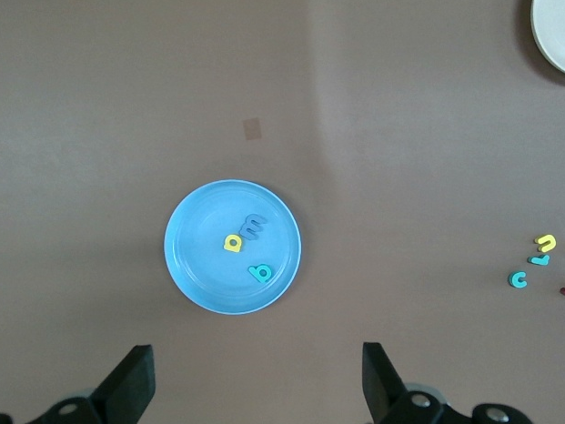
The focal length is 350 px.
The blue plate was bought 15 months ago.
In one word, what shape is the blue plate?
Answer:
Round
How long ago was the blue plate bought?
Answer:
15 months ago
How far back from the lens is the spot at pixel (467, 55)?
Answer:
roughly 508 mm
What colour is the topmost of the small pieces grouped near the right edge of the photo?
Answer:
It is yellow.
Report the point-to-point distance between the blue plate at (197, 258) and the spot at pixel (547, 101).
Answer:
roughly 565 mm
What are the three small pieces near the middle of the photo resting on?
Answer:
On the plate
